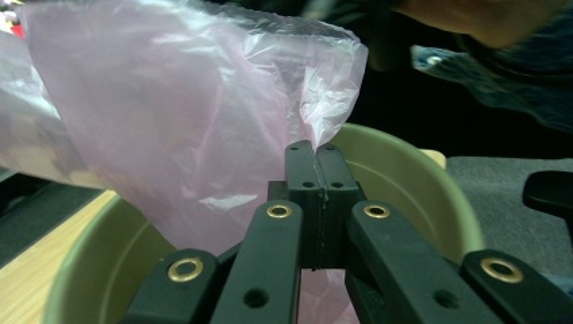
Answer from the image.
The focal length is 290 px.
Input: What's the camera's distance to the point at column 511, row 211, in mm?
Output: 1172 millimetres
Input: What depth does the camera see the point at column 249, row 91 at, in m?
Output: 0.136 metres
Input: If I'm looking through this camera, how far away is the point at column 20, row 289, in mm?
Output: 408 millimetres
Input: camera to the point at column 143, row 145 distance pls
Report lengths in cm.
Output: 15.6 centimetres
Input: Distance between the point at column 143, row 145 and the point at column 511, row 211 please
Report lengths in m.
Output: 1.429 metres
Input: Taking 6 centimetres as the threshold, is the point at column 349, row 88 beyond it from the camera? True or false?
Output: true
